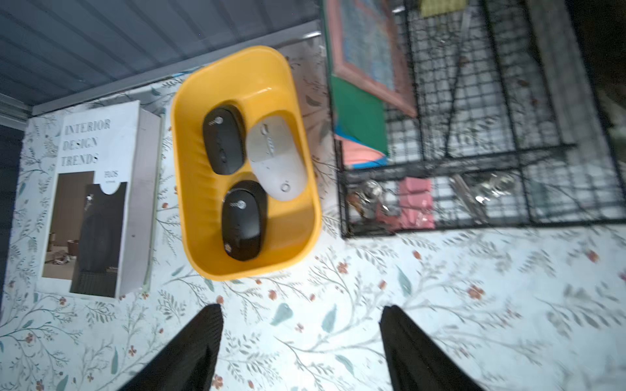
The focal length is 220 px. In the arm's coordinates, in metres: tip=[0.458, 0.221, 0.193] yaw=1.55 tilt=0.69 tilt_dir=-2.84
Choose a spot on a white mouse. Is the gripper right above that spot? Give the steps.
White mouse: at (277, 165)
Spot straight below the gripper: (342, 264)
Offset right in the picture ≈ -0.071 m
Offset up in the picture ≈ 0.110 m
Picture right, in the arm's axes = (cos(yaw), sin(yaw)) = (cos(1.55), sin(1.55)) = (0.021, 1.000)
Picture up, in the arm's axes = (-sin(yaw), cos(yaw)) = (-1.000, 0.021)
Move = offset right * picture right + offset up * picture up = -0.071 * (0.021, 1.000) + 0.110 * (-1.000, 0.021) = (-0.111, -0.069) m
Target = tip + move = (0.458, 0.221) + (-0.111, -0.069) = (0.347, 0.152) m
Length of the move = sqrt((-0.111)^2 + (-0.069)^2) = 0.131 m
Lined up (within 0.02 m)? 0.131 >= 0.02, so no
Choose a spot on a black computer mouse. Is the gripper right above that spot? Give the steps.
Black computer mouse: at (222, 126)
Spot straight below the gripper: (342, 264)
Offset right in the picture ≈ -0.152 m
Offset up in the picture ≈ 0.166 m
Picture right, in the arm's axes = (cos(yaw), sin(yaw)) = (cos(1.55), sin(1.55)) = (0.021, 1.000)
Picture up, in the arm's axes = (-sin(yaw), cos(yaw)) = (-1.000, 0.021)
Move = offset right * picture right + offset up * picture up = -0.152 * (0.021, 1.000) + 0.166 * (-1.000, 0.021) = (-0.169, -0.149) m
Target = tip + move = (0.458, 0.221) + (-0.169, -0.149) = (0.289, 0.072) m
Length of the move = sqrt((-0.169)^2 + (-0.149)^2) = 0.225 m
Lined up (within 0.02 m)? 0.225 >= 0.02, so no
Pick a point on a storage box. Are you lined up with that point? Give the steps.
Storage box: at (101, 215)
Spot straight below the gripper: (342, 264)
Offset right in the picture ≈ -0.343 m
Offset up in the picture ≈ 0.057 m
Picture right, in the arm's axes = (cos(yaw), sin(yaw)) = (cos(1.55), sin(1.55)) = (0.021, 1.000)
Picture up, in the arm's axes = (-sin(yaw), cos(yaw)) = (-1.000, 0.021)
Move = offset right * picture right + offset up * picture up = -0.343 * (0.021, 1.000) + 0.057 * (-1.000, 0.021) = (-0.064, -0.342) m
Target = tip + move = (0.458, 0.221) + (-0.064, -0.342) = (0.394, -0.121) m
Length of the move = sqrt((-0.064)^2 + (-0.342)^2) = 0.348 m
Lined up (within 0.02 m)? 0.348 >= 0.02, so no
